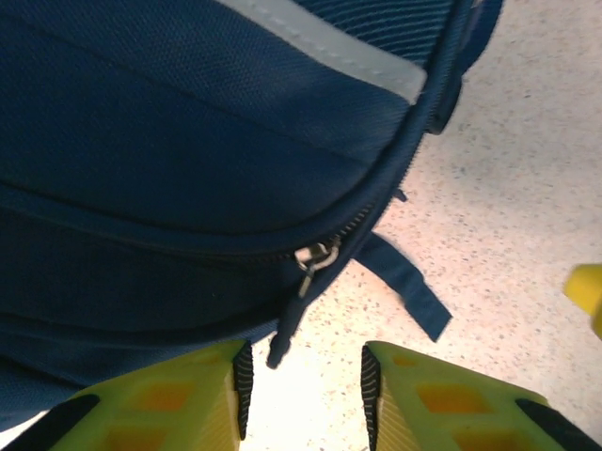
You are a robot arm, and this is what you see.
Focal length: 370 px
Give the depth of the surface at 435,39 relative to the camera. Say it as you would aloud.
Nine centimetres.

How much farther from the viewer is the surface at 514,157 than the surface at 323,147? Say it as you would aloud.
Twenty-one centimetres.

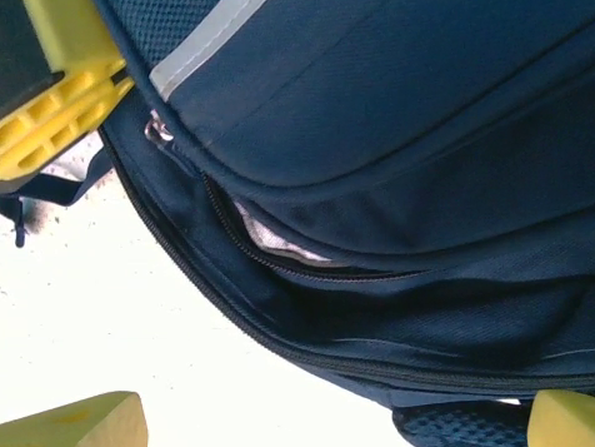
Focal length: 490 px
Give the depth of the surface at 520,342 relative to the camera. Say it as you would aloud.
Thirteen centimetres.

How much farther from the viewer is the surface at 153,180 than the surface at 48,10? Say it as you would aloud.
Four centimetres.

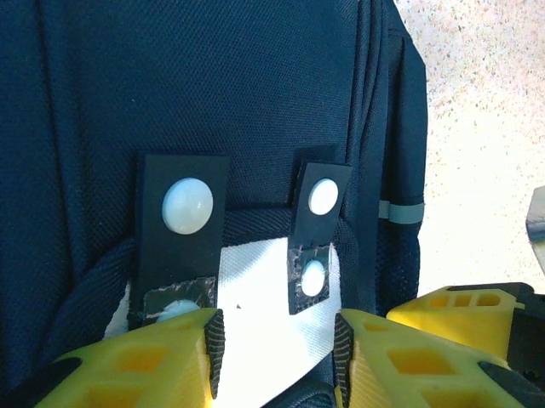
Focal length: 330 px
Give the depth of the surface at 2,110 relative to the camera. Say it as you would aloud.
Six centimetres.

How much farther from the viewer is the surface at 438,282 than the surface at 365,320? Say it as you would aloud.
Twenty-one centimetres.

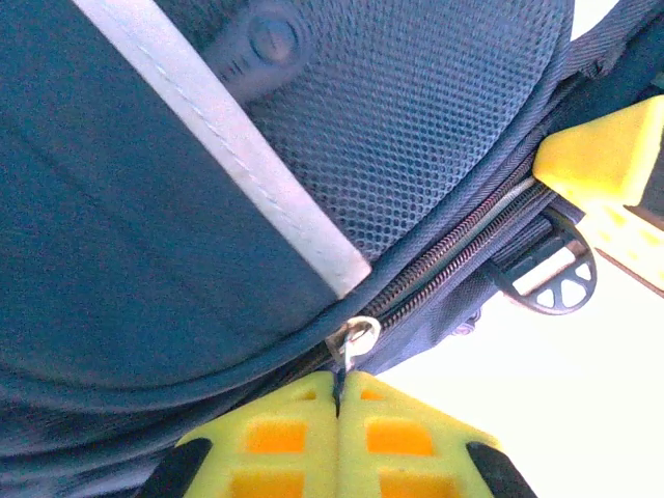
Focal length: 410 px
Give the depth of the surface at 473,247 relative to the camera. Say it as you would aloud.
Eleven centimetres.

